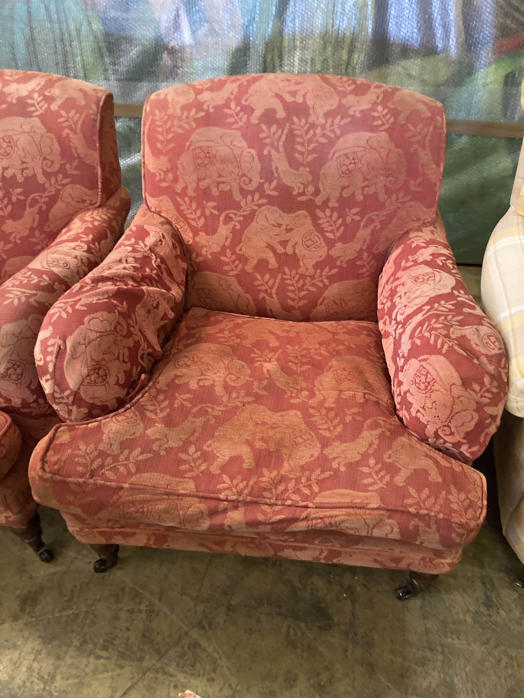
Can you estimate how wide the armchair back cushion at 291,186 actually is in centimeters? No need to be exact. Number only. 62
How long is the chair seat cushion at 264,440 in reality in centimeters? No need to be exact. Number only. 69
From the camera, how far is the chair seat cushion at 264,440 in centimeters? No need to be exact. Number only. 91
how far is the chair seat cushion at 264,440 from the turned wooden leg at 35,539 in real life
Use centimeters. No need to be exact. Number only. 55
